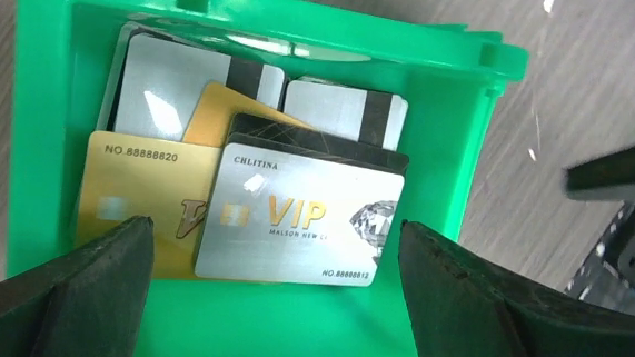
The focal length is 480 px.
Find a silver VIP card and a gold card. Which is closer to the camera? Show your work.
Silver VIP card: pixel (300, 209), depth: about 19.6 cm
Gold card: pixel (146, 175), depth: about 17.0 cm
Comparison: 17.0 < 19.6
Closer: gold card
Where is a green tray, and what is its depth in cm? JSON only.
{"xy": [251, 347], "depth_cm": 16.3}
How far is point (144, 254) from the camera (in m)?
0.138
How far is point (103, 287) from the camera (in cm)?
10.7
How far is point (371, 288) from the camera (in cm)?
22.0
